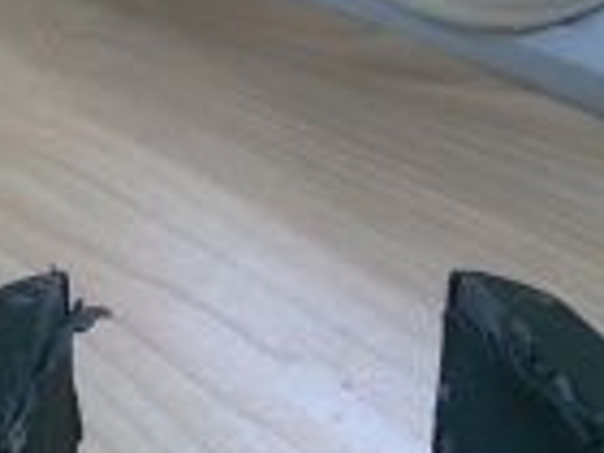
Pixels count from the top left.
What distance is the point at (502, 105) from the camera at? The point at (502, 105) sits about 239mm away.
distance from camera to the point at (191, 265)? I'd say 230mm.
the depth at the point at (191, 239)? 235mm or so.
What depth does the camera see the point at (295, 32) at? It's roughly 272mm from the lens.
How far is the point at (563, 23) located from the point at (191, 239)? Looks like 102mm.
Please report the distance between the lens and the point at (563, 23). 234mm, roughly.
